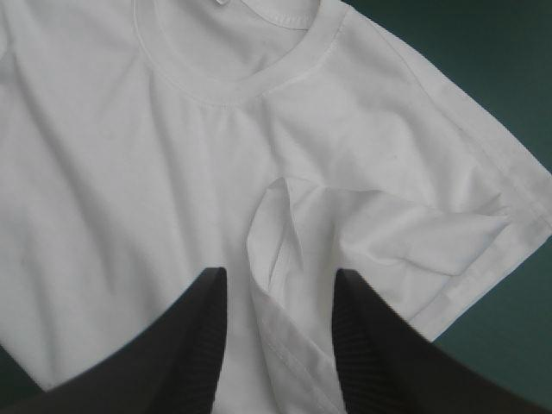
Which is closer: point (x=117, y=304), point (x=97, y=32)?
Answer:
point (x=117, y=304)
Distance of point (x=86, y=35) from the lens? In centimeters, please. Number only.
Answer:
33.7
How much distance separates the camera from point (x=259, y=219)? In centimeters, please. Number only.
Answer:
29.0
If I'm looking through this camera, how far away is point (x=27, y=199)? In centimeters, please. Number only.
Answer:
30.1
